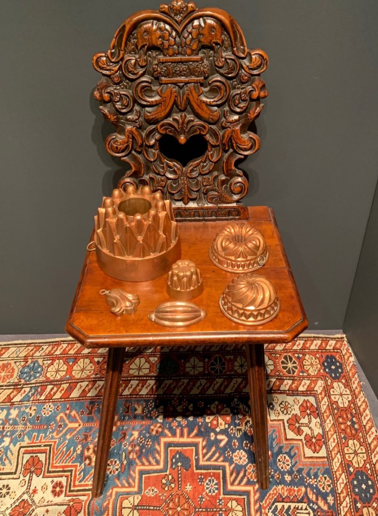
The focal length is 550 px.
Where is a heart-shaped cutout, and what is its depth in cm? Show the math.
Pixel: (183, 148)
Edge pixels: (159, 148), (207, 148)
Span in pixels = 207 − 159 = 48 px
Physical span ≈ 11.0 cm
Distance from the camera = focal length × physical span / span in pixels = 550 × 11.0 / 48 = 126.0 cm
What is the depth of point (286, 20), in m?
1.146
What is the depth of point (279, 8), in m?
1.133
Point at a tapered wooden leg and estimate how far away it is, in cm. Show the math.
Pixel: (107, 417)
Edge pixels: (96, 497), (116, 348)
Span in pixels = √((116 − 96)² + (497 − 348)²) = 150 px
Physical span ≈ 32.7 cm
Distance from the camera = focal length × physical span / span in pixels = 550 × 32.7 / 150 = 119.9 cm
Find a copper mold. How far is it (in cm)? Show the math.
Pixel: (136, 234)
Edge pixels: (129, 184), (141, 280)
Span in pixels = √((141 − 129)² + (280 − 184)²) = 97 px
Physical span ≈ 19.5 cm
Distance from the camera = focal length × physical span / span in pixels = 550 × 19.5 / 97 = 110.6 cm
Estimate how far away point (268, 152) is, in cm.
131.3
